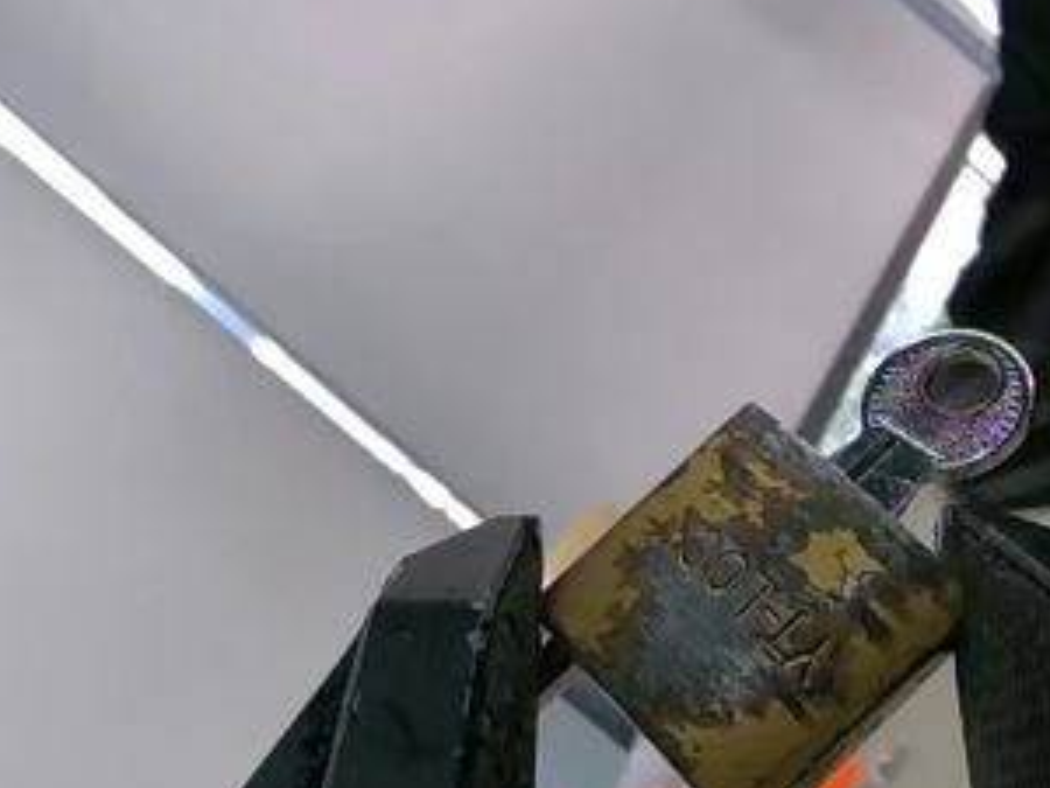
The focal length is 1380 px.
The breadth of the brass padlock is about 2.4 centimetres.
Relative to the camera, the brass padlock sits at a depth of 10.2 centimetres.
